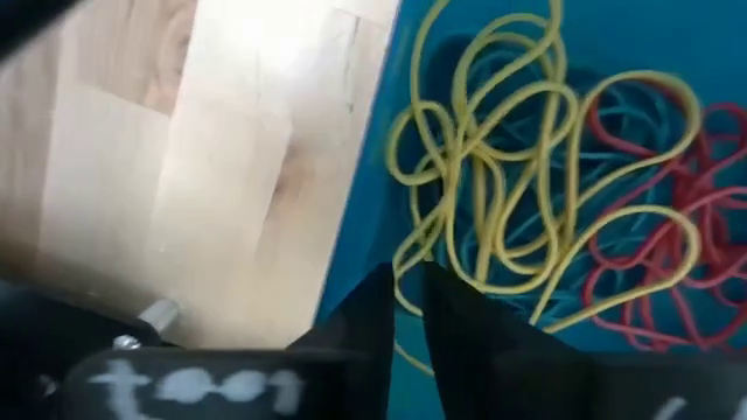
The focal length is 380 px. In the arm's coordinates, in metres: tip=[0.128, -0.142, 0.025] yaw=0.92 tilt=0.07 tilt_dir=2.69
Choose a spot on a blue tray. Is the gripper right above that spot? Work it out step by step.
Blue tray: pixel (678, 36)
Where the gripper would land: (404, 241)
Offset right in the image ~ 0.087 m
Offset up in the image ~ 0.070 m
Image right, in the arm's axes = (cos(yaw), sin(yaw)) = (cos(0.92), sin(0.92)) = (0.606, 0.796)
Image up, in the arm's axes = (-sin(yaw), cos(yaw)) = (-0.796, 0.606)
Move = offset right * image right + offset up * image up = 0.087 * (0.606, 0.796) + 0.070 * (-0.796, 0.606) = (-0.003, 0.112) m
New position = tip + move = (0.128, -0.142) + (-0.003, 0.112) = (0.125, -0.030) m
Length of the move = sqrt((-0.003)**2 + 0.112**2) = 0.112 m
Lined up (within 0.02 m)? 0.112 >= 0.02, so no
